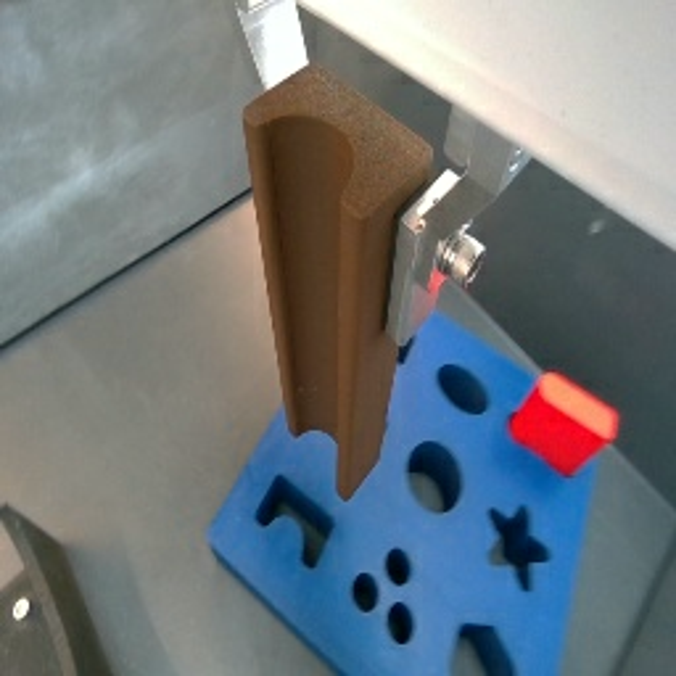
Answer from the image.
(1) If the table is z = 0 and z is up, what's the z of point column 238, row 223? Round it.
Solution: approx. 0 centimeters
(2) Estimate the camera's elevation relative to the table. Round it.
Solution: approx. 35 centimeters
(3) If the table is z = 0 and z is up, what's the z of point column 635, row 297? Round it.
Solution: approx. 9 centimeters
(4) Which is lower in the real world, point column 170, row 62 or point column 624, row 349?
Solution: point column 624, row 349
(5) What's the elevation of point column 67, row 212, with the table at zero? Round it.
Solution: approx. 5 centimeters
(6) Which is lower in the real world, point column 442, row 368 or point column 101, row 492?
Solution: point column 101, row 492
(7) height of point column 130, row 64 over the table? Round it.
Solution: approx. 10 centimeters
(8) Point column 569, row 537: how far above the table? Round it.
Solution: approx. 5 centimeters
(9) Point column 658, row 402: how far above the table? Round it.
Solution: approx. 5 centimeters
